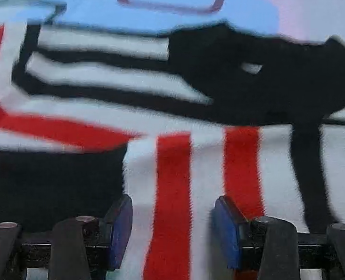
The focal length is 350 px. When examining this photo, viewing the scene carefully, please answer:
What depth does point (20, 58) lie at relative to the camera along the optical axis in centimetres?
24.9

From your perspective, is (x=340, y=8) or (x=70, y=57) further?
(x=340, y=8)

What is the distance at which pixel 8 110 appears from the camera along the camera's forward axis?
0.704 ft

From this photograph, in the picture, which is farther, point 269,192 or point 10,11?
point 10,11

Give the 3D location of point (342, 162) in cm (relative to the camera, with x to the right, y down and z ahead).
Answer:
(9.3, 1.3, 17.6)

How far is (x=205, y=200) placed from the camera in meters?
0.160

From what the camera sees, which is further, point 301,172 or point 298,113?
point 298,113

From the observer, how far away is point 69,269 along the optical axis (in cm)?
7.0

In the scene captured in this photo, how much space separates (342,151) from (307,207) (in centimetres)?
4.6

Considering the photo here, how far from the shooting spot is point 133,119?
8.26 inches

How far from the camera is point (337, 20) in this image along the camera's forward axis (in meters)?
0.306

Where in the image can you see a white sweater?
[184,133]

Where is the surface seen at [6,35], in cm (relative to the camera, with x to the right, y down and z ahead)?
(-14.0, -8.7, 26.4)

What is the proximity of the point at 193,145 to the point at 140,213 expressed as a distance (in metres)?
0.045

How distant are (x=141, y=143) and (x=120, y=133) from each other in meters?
0.026

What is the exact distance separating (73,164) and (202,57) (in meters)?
0.125

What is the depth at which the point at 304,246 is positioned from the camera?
0.285 ft

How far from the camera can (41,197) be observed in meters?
0.163
